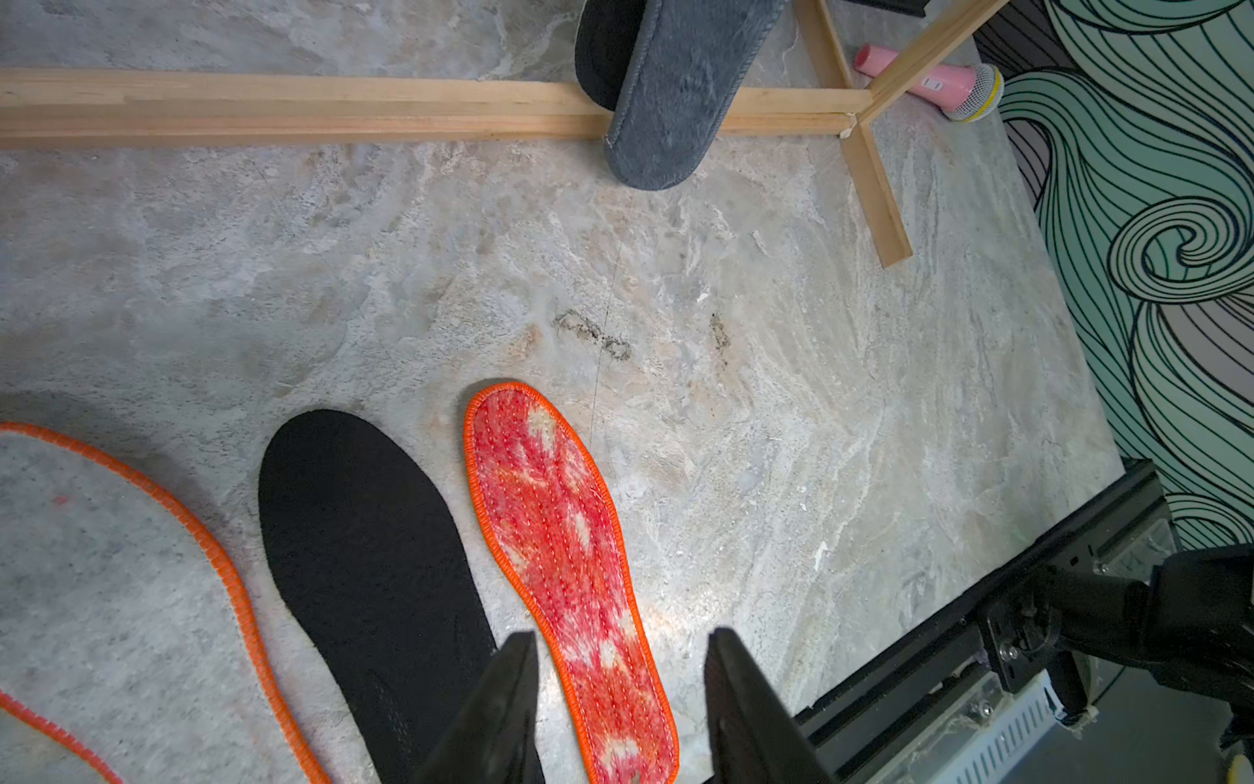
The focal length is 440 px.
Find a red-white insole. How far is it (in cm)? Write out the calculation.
Location: (563, 541)
Edge pixels: (528, 607), (628, 565)
Apparent size = √((628 - 528)² + (607 - 565)²) = 108 px
True size ≈ 6.2 cm
Distance from the camera = focal length · true size / apparent size = 440 · 6.2 / 108 = 25.3 cm
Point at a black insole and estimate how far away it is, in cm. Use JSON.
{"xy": [366, 541], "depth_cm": 22.3}
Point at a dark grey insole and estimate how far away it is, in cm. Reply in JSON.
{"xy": [678, 89], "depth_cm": 24.0}
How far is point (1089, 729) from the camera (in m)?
0.41
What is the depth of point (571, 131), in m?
0.31
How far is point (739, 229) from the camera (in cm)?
36.0
